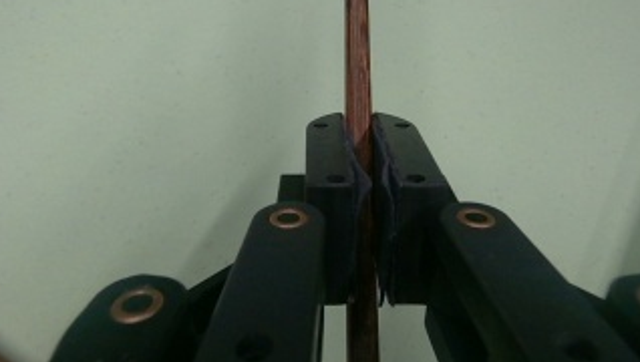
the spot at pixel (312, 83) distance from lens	156 mm
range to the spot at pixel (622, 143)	162 mm
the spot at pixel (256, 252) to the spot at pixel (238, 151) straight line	80 mm
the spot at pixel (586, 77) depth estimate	172 mm
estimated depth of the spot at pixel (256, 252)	68 mm
